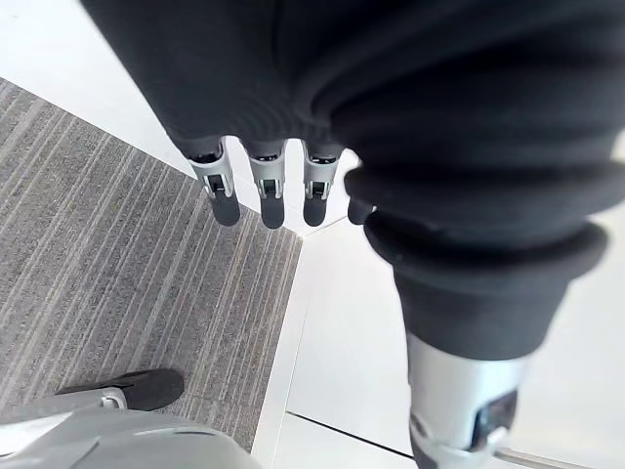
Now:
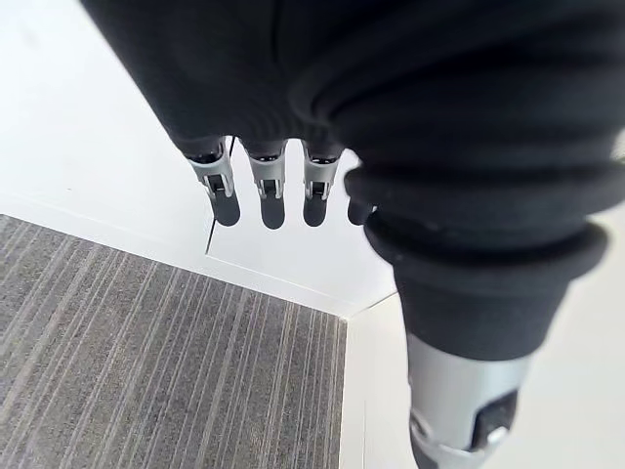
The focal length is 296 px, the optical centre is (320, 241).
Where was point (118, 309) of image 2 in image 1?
[63, 176]
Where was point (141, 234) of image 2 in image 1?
[95, 96]
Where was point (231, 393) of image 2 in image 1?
[183, 281]
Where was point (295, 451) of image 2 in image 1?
[238, 339]
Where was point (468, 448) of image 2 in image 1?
moved
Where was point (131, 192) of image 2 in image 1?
[91, 38]
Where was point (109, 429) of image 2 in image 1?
[52, 292]
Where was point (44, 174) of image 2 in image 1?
out of view
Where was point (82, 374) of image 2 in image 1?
[21, 235]
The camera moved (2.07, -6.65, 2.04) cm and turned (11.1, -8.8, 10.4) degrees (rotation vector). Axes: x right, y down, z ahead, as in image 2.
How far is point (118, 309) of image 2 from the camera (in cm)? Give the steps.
Match in image 1: (63, 176)
Lens distortion: small
Without the rotation = (63, 176) rotated by (-11.1, 8.8, -10.4) degrees = (134, 276)
Disparity in y = 276 - 309 = -33 px
Pixels from centre = 276 - 241 = 35 px
Depth = (focal length · move down - pixels from centre · move ahead) / disparity = (296 · (-6.65) - 35 · 2.04) / (-33) = (-1968.4 - 71.4) / (-33) = -2039.8 / (-33) = 61.8 cm
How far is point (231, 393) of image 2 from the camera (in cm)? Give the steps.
Match in image 1: (183, 281)
Lens distortion: small
Without the rotation = (183, 281) rotated by (-11.1, 8.8, -10.4) degrees = (244, 358)
Disparity in y = 358 - 393 = -35 px
Pixels from centre = 358 - 241 = 117 px
Depth = (focal length · move down - pixels from centre · move ahead) / disparity = (296 · (-6.65) - 117 · 2.04) / (-35) = (-1968.4 - 238.68) / (-35) = -2207.08 / (-35) = 63.1 cm
